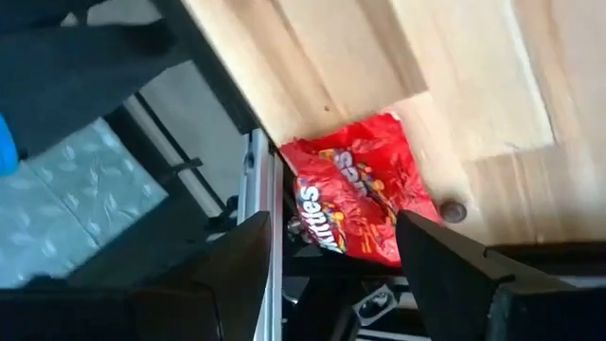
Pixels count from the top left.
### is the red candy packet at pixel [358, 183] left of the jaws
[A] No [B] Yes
A

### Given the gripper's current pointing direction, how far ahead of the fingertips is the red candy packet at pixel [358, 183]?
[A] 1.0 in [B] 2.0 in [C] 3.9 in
B

